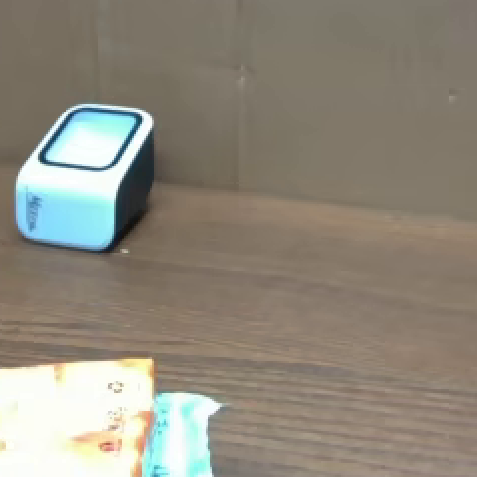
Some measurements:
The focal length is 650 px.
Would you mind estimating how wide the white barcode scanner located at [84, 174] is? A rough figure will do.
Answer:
That'd be about 11 cm.
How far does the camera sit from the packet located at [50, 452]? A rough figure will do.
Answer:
The depth is 16 cm.
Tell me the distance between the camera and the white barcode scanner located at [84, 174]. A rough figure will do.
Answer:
Roughly 52 cm from the viewpoint.
